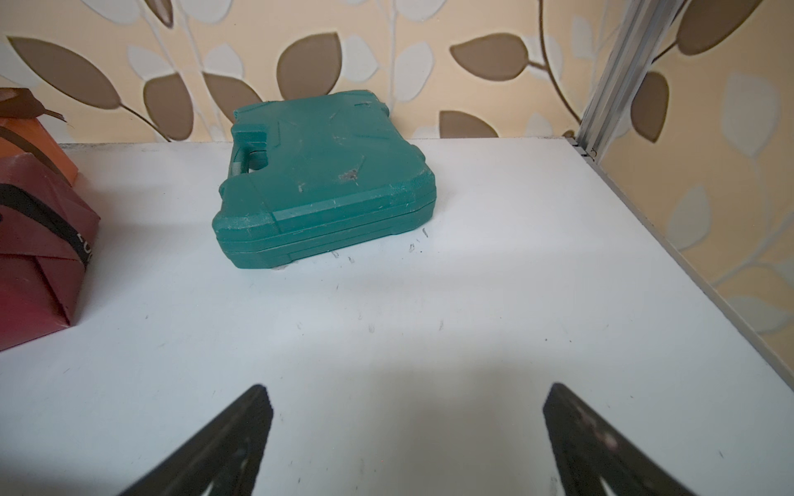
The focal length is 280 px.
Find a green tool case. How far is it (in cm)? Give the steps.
Pixel: (326, 176)
Endpoints: (221, 197), (413, 145)
Span in pixels = sqrt((413 - 221)^2 + (197 - 145)^2) = 199 px
Real span: about 19.0 cm
Depth = focal length * real span / span in pixels = 280 * 19.0 / 199 = 26.7 cm
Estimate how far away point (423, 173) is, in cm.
26.3
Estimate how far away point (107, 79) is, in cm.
38.3
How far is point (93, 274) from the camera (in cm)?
25.0
